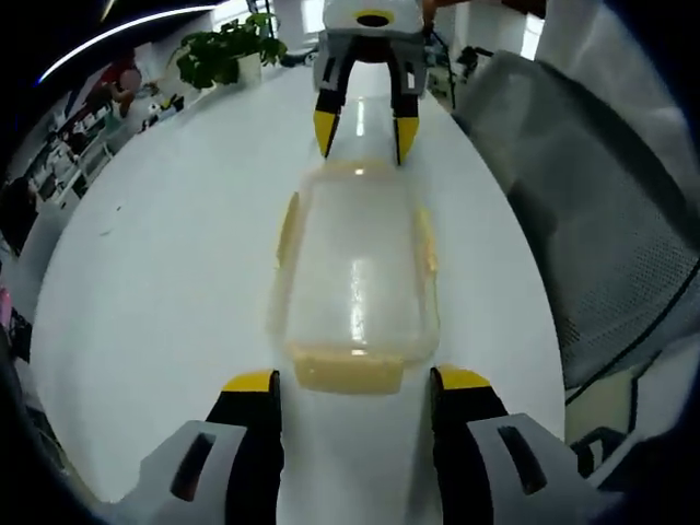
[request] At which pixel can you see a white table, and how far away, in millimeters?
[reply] (164, 273), 176 millimeters
